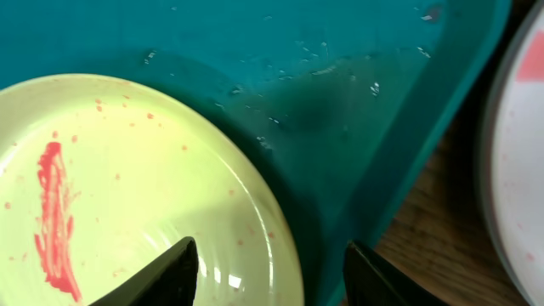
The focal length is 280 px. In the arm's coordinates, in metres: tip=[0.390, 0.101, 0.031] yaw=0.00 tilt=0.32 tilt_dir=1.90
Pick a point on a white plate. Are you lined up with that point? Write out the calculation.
White plate: at (125, 173)
Going straight down, the gripper lands at: (276, 223)
Gap right in the image ≈ -0.070 m
Gap up in the image ≈ 0.021 m
Image right, in the arm's axes = (cos(yaw), sin(yaw)) = (cos(0.00), sin(0.00)) = (1.000, 0.000)
Image up, in the arm's axes = (-sin(yaw), cos(yaw)) = (0.000, 1.000)
Move = gap right × image right + gap up × image up = -0.070 × (1.000, 0.000) + 0.021 × (0.000, 1.000) = (-0.070, 0.021) m
Target = tip + move = (0.390, 0.101) + (-0.070, 0.021) = (0.320, 0.122) m
Length of the move = √((-0.070)² + 0.021²) = 0.073 m
Lined up (within 0.02 m)? 0.073 ≥ 0.02, so no
